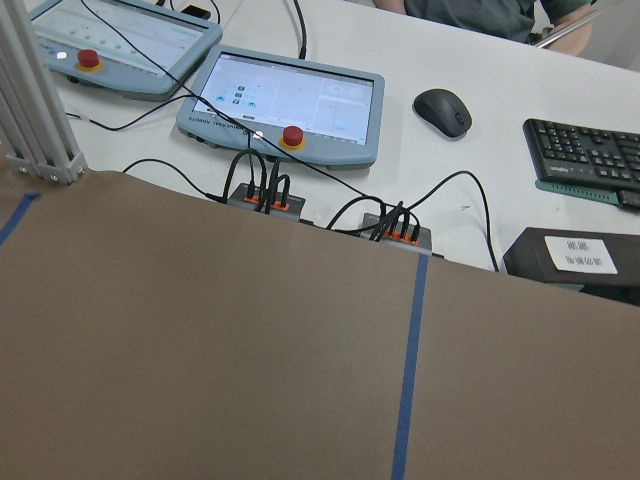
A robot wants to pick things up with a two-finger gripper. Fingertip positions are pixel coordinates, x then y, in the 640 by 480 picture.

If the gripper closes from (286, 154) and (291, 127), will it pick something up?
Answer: Yes

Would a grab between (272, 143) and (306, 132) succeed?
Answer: Yes

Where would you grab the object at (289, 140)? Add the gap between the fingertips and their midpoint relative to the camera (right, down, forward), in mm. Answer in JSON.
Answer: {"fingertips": [[276, 140], [307, 141]], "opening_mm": 45, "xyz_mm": [-41, -138, 657]}

